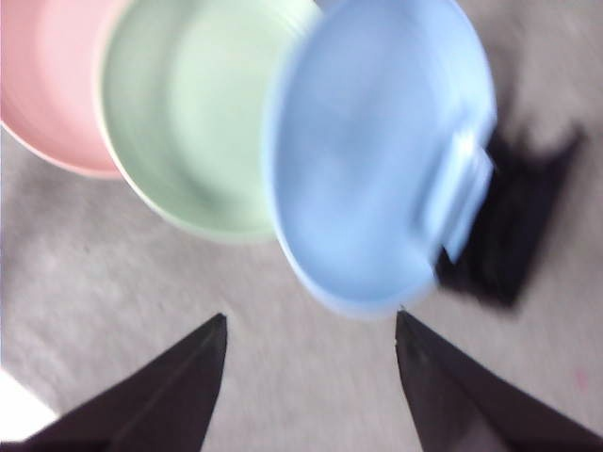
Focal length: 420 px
Left or right: which way must the jaws travel to line up with the blue plate located at 382,118?

right

Move the end effector until it points at the green plate located at 189,65 — how far in each direction, sideways and vertical? Give it in millimetres. Count right and down as positive.

(-89, -68)

Advance the TCP 100 millimeters along its approach direction: would it remain short of the blue plate located at 382,118?

yes

Q: in the end effector's frame, how should the end effector translate to align with the pink plate located at 51,37? Give it in millimetres. Use signs: + is right and down.

(-219, -90)

Where does the blue plate located at 382,118 lie vertically with respect to the gripper's line of approach, according to the wrist camera? Give it in millimetres. Positive means down.

-37

what depth is the green plate located at 189,65 at
Give it in millimetres.

317

Tell me how much farther the gripper must advance to line up with the pink plate located at 51,37. Give it in millimetres.

291

